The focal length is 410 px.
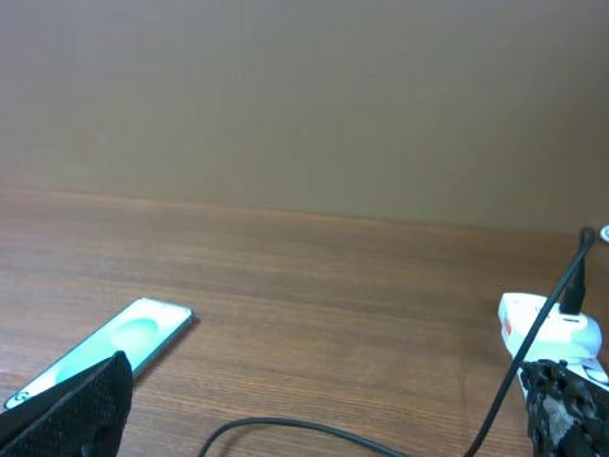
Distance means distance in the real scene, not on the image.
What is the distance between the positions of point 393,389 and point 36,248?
0.48m

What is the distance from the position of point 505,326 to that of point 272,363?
0.700 ft

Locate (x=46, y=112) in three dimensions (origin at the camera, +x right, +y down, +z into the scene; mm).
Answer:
(-407, -184, 672)

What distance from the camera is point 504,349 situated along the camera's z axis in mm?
367

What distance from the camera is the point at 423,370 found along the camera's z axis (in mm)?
345

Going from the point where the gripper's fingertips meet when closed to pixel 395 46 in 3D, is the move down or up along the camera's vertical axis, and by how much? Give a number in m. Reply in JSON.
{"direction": "up", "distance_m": 0.272}

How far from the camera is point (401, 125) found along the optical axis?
0.57 meters

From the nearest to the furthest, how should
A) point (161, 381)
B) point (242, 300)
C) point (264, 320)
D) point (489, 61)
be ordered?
point (161, 381)
point (264, 320)
point (242, 300)
point (489, 61)

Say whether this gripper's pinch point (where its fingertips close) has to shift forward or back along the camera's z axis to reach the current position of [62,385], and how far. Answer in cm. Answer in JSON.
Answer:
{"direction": "back", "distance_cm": 1.7}

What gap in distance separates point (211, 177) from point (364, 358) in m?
0.41

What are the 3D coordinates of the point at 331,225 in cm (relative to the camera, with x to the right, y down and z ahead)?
(4.1, -0.5, 61.0)

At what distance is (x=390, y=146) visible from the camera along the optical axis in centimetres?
58.5

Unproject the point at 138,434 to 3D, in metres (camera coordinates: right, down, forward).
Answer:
(-0.116, 0.145, 0.295)

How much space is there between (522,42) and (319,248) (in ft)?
1.20

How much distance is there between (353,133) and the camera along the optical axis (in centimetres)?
58.7

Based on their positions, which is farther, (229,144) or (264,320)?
(229,144)

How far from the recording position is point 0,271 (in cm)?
49.5

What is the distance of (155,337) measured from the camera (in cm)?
37.7

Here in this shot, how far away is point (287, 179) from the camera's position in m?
0.64

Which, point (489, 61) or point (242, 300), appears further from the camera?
point (489, 61)

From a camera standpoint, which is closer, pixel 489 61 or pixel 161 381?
pixel 161 381

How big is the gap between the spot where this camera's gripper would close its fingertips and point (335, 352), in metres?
0.28

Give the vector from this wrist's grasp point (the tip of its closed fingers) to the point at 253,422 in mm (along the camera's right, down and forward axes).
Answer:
(-43, 106, 207)

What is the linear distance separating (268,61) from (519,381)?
0.49 metres

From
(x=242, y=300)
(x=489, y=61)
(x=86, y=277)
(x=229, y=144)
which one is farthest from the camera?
(x=229, y=144)

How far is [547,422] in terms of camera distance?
0.08 metres

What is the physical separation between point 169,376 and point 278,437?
0.11 m
